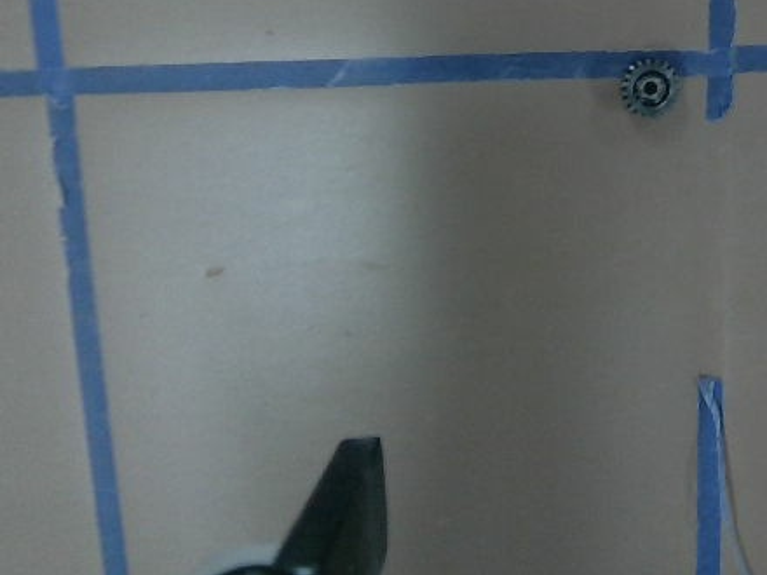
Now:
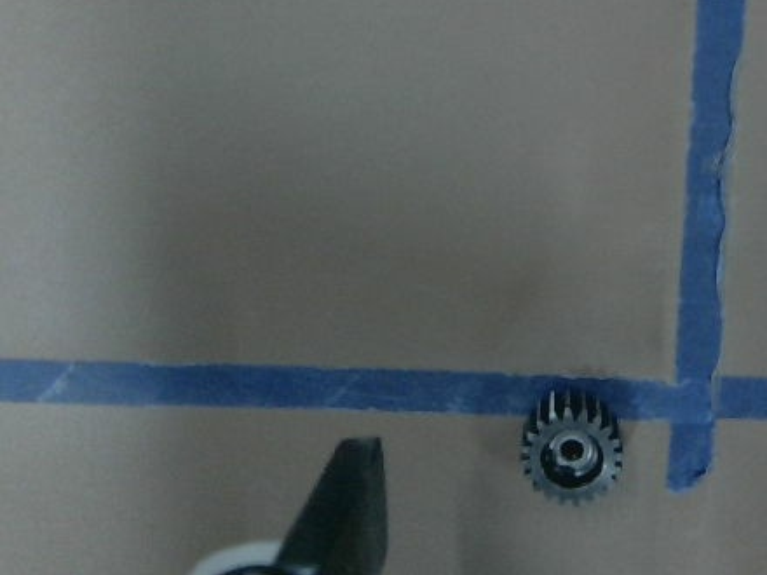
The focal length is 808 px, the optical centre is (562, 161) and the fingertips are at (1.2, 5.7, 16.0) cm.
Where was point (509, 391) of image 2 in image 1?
[609, 62]
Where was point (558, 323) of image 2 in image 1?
[637, 16]
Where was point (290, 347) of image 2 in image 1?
[478, 42]
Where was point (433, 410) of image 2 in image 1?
[565, 77]
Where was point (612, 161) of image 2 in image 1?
out of view
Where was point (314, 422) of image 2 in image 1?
[494, 89]
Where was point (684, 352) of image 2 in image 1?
[713, 31]
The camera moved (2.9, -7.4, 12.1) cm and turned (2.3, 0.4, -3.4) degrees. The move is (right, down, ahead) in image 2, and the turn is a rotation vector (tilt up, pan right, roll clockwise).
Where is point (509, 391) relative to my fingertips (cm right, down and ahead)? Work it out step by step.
Same point in image 1: (609, 62)
Lens distortion: small
Corrected for the turn = (609, 62) rotated by (-2.3, -0.4, 3.4) degrees = (608, 98)
Parallax in y = 98 − 391 = -293 px
Pixels from centre = 98 − 161 = -63 px
Depth = (focal length × move down − pixels from centre × move ahead) ÷ parallax = (808 × (-7.4) − (-63) × 12.1) ÷ (-293) = (-5979.2 − (-762.3)) ÷ (-293) = -5216.9 ÷ (-293) = 17.8 cm
Right of the camera = (x − centre x) × depth ÷ focal length = (509 − 562) × 17.8 ÷ 808 = -1.2 cm
Down from the camera = (y − centre y) × depth ÷ focal length = (391 − 161) × 17.8 ÷ 808 = 5.1 cm
From the fingertips = (right, down, depth) − fingertips = (-1.2, 5.1, 17.8) − (1.2, 5.7, 16.0) = (-2.4, -0.6, 1.8) cm
Would closing now pinch that exact spot? no
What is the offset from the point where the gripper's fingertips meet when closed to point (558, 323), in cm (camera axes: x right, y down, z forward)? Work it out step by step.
Same point in image 1: (637, 16)
Lens distortion: small
Corrected for the turn = (637, 16) rotated by (-2.3, -0.4, 3.4) degrees = (638, 54)
Parallax in y = 54 − 323 = -269 px
Pixels from centre = 54 − 161 = -107 px
Depth = (focal length × move down − pixels from centre × move ahead) ÷ parallax = (808 × (-7.4) − (-107) × 12.1) ÷ (-269) = (-5979.2 − (-1294.7)) ÷ (-269) = -4684.5 ÷ (-269) = 17.4 cm
Right of the camera = (x − centre x) × depth ÷ focal length = (558 − 562) × 17.4 ÷ 808 = -0.1 cm
Down from the camera = (y − centre y) × depth ÷ focal length = (323 − 161) × 17.4 ÷ 808 = 3.5 cm
From the fingertips = (right, down, depth) − fingertips = (-0.1, 3.5, 17.4) − (1.2, 5.7, 16.0) = (-1.3, -2.2, 1.4) cm
Would closing now pinch that exact spot? no
